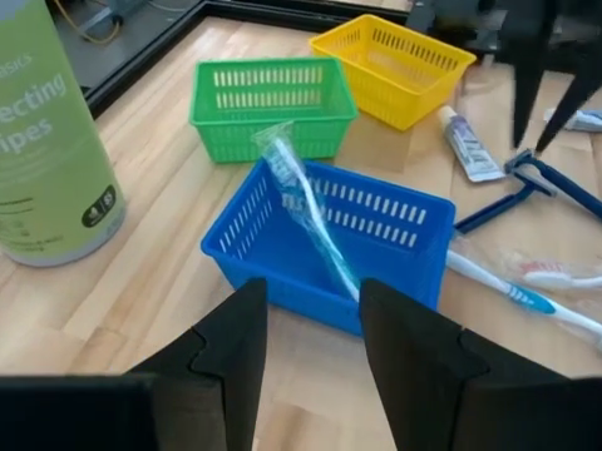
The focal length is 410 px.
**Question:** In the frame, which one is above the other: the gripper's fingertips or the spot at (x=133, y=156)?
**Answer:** the spot at (x=133, y=156)

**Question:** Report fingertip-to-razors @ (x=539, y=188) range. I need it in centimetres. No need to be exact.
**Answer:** 36

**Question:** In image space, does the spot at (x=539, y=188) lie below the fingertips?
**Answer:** no

